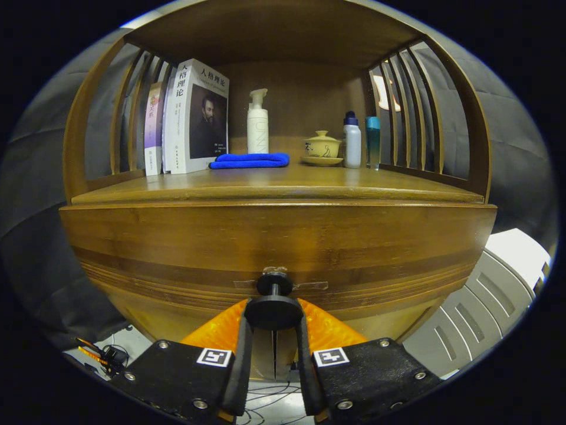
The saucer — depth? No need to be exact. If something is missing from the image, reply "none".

approximately 348 millimeters

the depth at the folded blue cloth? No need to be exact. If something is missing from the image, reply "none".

approximately 319 millimeters

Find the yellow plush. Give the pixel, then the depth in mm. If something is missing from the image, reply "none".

none

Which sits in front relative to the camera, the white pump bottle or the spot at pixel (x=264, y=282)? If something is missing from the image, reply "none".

the spot at pixel (x=264, y=282)

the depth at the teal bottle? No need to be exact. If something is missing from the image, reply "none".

approximately 369 millimeters

